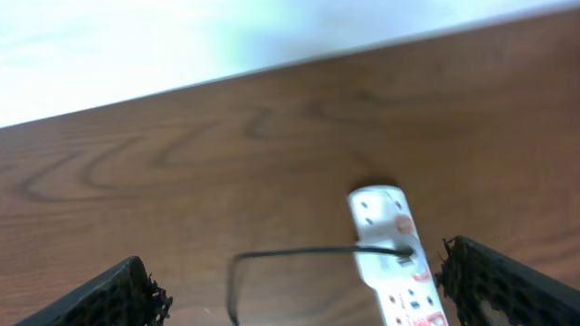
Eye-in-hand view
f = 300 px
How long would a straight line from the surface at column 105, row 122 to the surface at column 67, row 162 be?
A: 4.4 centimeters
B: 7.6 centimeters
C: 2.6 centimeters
B
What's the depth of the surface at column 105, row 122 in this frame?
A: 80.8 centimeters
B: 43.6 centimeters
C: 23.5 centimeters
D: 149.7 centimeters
B
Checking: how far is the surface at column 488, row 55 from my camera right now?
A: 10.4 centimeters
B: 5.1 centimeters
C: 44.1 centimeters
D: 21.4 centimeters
C
